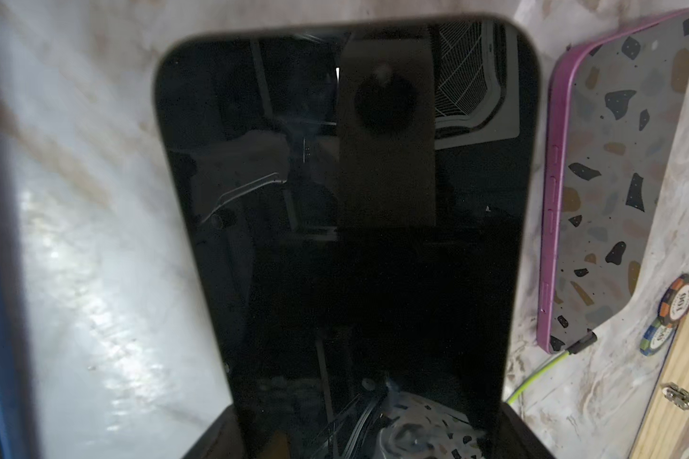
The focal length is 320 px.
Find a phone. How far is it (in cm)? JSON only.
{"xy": [620, 79], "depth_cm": 12.0}
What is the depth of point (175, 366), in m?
0.099
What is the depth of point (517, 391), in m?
0.190
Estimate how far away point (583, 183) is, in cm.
13.5
